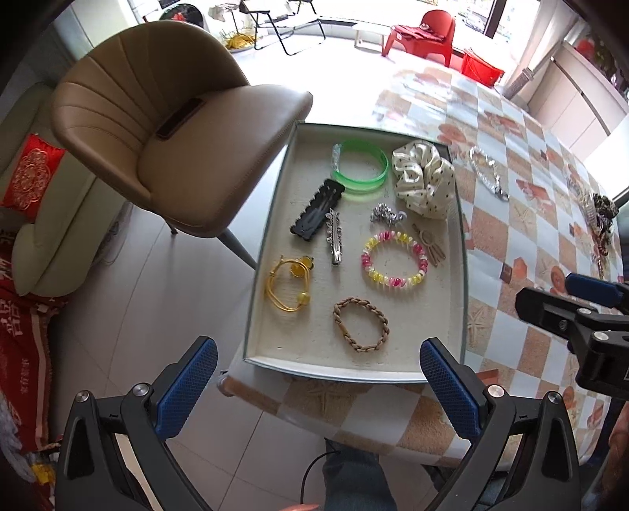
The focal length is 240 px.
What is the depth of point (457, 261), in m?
0.24
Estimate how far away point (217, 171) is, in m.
0.46
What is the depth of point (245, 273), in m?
0.87
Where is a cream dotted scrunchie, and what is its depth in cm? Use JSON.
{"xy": [423, 179], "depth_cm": 25.1}
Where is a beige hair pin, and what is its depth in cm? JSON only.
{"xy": [431, 246], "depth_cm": 25.8}
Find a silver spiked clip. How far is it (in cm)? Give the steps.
Position in the image: (334, 238)
Edge pixels: (332, 209), (335, 265)
Span in pixels = sqrt((335 - 332)^2 + (265 - 209)^2) = 56 px
Real span ≈ 6.3 cm
Distance = focal length * real span / span in pixels = 240 * 6.3 / 56 = 27.0 cm
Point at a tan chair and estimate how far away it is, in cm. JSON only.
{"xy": [157, 130], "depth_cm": 51.4}
